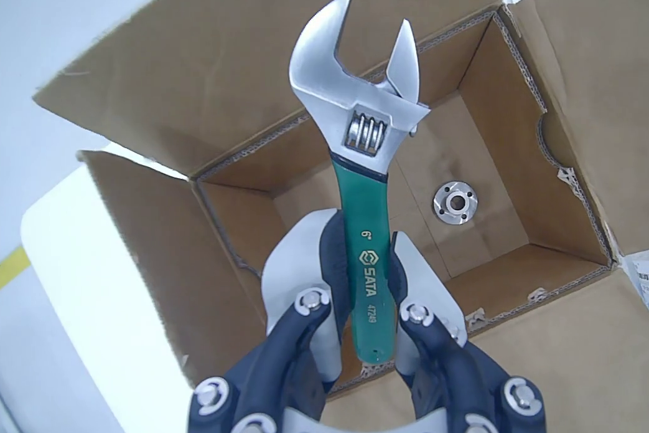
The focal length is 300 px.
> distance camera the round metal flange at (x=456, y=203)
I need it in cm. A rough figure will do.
Estimated at 40 centimetres.
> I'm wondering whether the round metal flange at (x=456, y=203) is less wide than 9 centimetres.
Yes.
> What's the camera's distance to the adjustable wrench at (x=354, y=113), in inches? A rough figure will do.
Estimated at 4 inches.
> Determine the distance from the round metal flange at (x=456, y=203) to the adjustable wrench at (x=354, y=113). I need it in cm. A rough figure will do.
The distance is about 32 centimetres.
